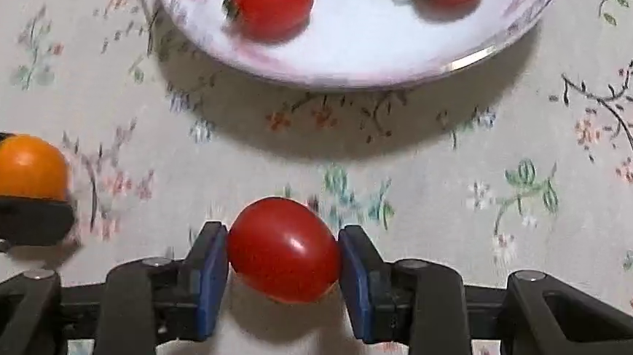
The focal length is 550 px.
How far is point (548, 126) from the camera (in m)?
0.191
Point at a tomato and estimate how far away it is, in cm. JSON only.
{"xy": [284, 249], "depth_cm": 13.1}
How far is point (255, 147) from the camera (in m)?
0.211
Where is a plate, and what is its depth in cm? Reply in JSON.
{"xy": [530, 0], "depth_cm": 18.6}
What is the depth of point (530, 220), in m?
0.174
